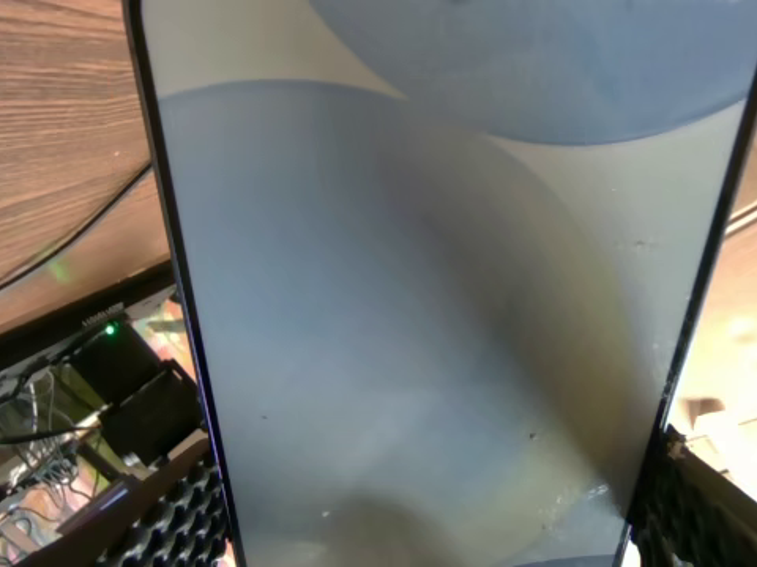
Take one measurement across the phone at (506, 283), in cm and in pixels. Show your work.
Real span ≈ 7.6 cm
Endpoints: (178, 283), (705, 283)
Apparent span = 705 - 178 = 527 px
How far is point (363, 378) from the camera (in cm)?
8.1
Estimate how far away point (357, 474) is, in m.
0.089
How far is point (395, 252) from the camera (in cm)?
7.1
